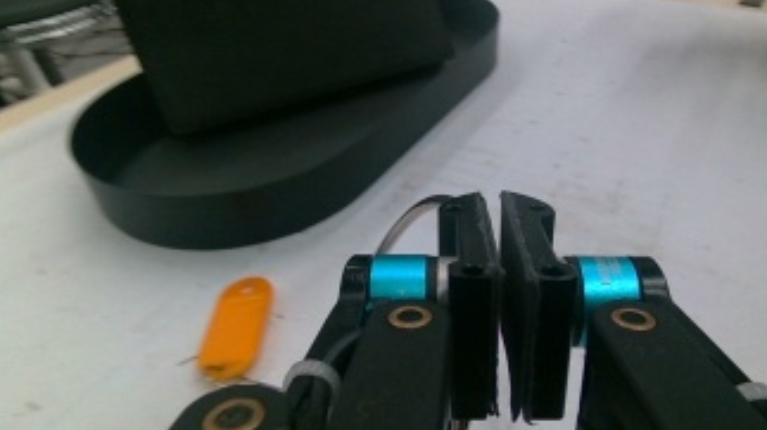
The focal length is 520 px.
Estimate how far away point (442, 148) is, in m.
0.285
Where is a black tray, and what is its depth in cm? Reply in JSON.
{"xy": [193, 210], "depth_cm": 21.0}
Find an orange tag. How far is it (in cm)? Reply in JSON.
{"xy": [231, 345], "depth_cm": 18.4}
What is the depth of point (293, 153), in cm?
28.3
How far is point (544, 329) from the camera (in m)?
0.080
